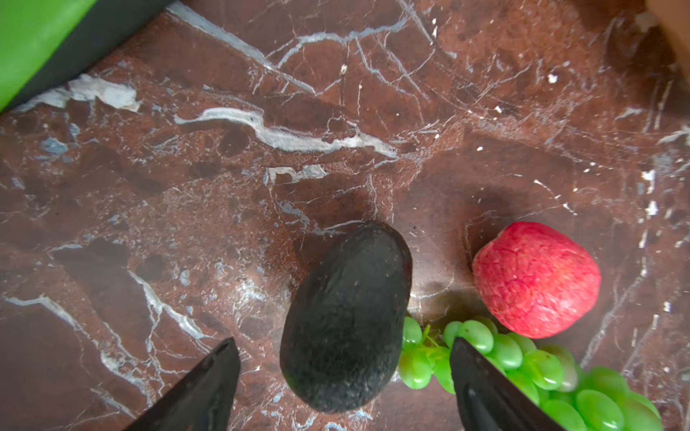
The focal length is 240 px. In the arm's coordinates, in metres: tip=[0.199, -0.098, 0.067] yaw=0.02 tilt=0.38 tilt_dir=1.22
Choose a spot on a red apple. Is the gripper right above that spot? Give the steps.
Red apple: pixel (536, 277)
Where the gripper would land: (339, 343)
Error right in the picture ≈ 0.099 m
Error up in the picture ≈ 0.018 m
Picture right, in the arm's axes = (cos(yaw), sin(yaw)) = (cos(0.02), sin(0.02)) = (1.000, 0.020)
Picture up, in the arm's axes = (-sin(yaw), cos(yaw)) = (-0.020, 1.000)
Move = error right × picture right + error up × picture up = 0.099 × (1.000, 0.020) + 0.018 × (-0.020, 1.000) = (0.099, 0.020) m
New position = tip + move = (0.199, -0.098) + (0.099, 0.020) = (0.298, -0.078) m
Distance to move = √(0.099² + 0.020²) = 0.101 m
Lined up (within 0.02 m)? 0.101 ≥ 0.02, so no
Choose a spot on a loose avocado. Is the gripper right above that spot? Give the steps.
Loose avocado: pixel (347, 298)
Where the gripper would land: (339, 343)
Error right in the picture ≈ 0.004 m
Error up in the picture ≈ 0.015 m
Picture right, in the arm's axes = (cos(yaw), sin(yaw)) = (cos(0.02), sin(0.02)) = (1.000, 0.020)
Picture up, in the arm's axes = (-sin(yaw), cos(yaw)) = (-0.020, 1.000)
Move = error right × picture right + error up × picture up = 0.004 × (1.000, 0.020) + 0.015 × (-0.020, 1.000) = (0.004, 0.015) m
New position = tip + move = (0.199, -0.098) + (0.004, 0.015) = (0.203, -0.083) m
Distance to move = √(0.004² + 0.015²) = 0.016 m
Lined up (within 0.02 m)? 0.016 < 0.02, so yes
